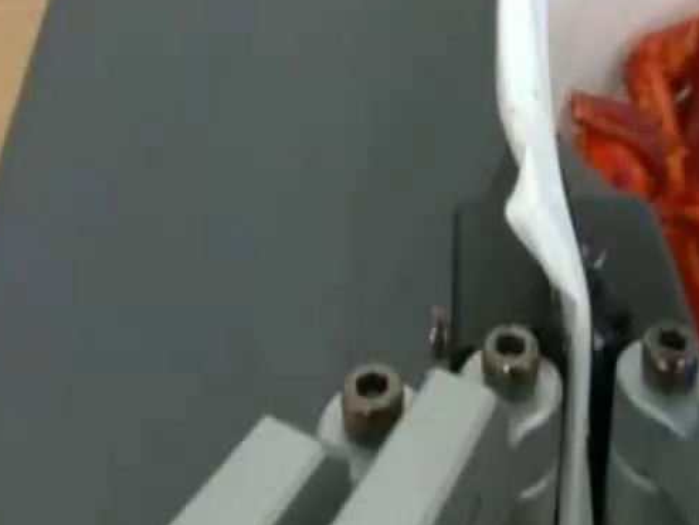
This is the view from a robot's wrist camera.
Which is more close to camera, the surface at (x=603, y=73) or the surface at (x=132, y=220)? Weighing the surface at (x=603, y=73) against the surface at (x=132, y=220) for camera distance, the nearer is the surface at (x=603, y=73).
what is the distance from camera to the surface at (x=3, y=182) minus the distance to the surface at (x=60, y=515) The distance from the camera to the surface at (x=3, y=182) minus the distance to the surface at (x=60, y=515) comes out to 5.0 centimetres.
whats closer to the camera the surface at (x=19, y=352) or the surface at (x=251, y=46) Of the surface at (x=19, y=352) and the surface at (x=251, y=46), the camera is closer to the surface at (x=19, y=352).
Please tell me the depth of the surface at (x=254, y=183) as seen from the camera. From the lens, the surface at (x=254, y=183) is about 22.8 centimetres away.
Give an estimate of the distance between the surface at (x=60, y=515) and the surface at (x=3, y=182). Measured in 3D, the distance from the surface at (x=60, y=515) to the surface at (x=3, y=182) is 9.2 centimetres.
How far is it from the surface at (x=19, y=352) over to the surface at (x=251, y=46)? The surface at (x=19, y=352) and the surface at (x=251, y=46) sit about 10.3 centimetres from each other.
I need the actual distance from the surface at (x=254, y=183) to the surface at (x=132, y=220), not the on-screen one. The direct distance between the surface at (x=254, y=183) and the surface at (x=132, y=220) works out to 3.8 centimetres.
